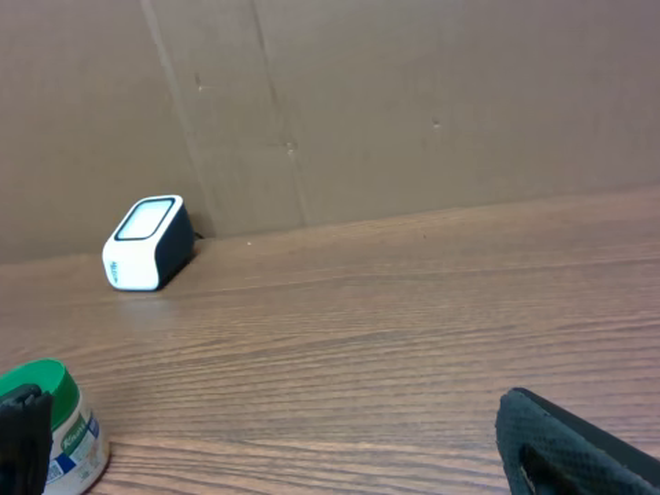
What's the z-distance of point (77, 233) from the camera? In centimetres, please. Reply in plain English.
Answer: Estimated at 75.0cm.
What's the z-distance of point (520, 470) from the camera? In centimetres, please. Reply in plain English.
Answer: Estimated at 9.1cm.
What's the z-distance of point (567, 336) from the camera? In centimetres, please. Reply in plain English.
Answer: Estimated at 36.5cm.
